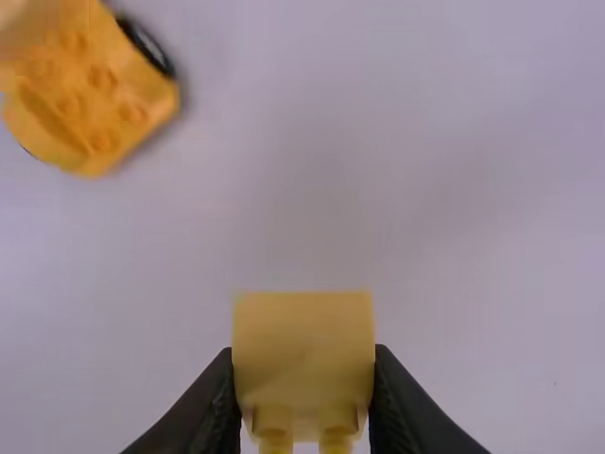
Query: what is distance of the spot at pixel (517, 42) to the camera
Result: 15.2cm
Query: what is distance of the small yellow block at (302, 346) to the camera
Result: 8.0cm
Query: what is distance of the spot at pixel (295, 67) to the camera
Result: 15.2cm
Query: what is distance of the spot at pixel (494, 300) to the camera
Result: 18.9cm
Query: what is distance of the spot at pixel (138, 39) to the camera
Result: 13.2cm
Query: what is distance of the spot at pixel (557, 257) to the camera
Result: 18.3cm
